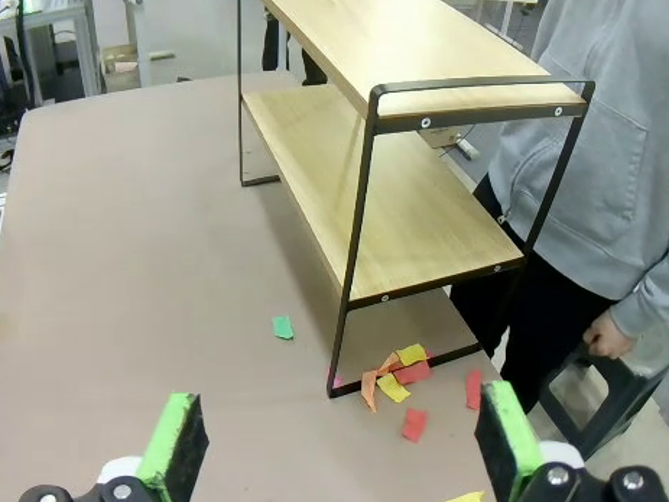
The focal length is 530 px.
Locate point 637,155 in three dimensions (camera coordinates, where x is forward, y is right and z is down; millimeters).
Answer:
(501, 329, -101)

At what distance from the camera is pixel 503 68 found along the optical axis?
1.246 ft

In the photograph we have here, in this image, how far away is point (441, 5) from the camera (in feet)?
1.623

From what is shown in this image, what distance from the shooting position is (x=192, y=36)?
290.0cm

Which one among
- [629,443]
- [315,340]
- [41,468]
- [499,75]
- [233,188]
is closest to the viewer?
[499,75]

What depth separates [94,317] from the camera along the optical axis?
0.618 meters

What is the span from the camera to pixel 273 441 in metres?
0.511

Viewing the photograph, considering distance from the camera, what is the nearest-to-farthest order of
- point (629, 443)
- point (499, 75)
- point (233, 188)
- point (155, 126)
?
point (499, 75)
point (233, 188)
point (155, 126)
point (629, 443)

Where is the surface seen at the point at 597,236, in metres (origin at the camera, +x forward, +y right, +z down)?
(0.584, 0.318, -0.017)

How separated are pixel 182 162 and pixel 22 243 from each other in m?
0.296

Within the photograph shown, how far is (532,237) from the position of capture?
487 mm

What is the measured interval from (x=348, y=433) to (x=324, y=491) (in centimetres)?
6.8

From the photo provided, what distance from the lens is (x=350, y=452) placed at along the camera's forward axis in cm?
50.4

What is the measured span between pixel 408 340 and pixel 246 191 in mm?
348

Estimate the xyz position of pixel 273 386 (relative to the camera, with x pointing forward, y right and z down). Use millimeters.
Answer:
(557, -65, 148)

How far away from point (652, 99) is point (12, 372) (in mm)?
789

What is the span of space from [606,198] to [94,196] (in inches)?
29.06

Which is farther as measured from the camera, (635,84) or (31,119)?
(31,119)

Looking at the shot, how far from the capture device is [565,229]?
0.620m

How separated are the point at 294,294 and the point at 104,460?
300 mm

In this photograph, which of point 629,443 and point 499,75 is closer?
point 499,75

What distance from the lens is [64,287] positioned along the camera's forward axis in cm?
65.1
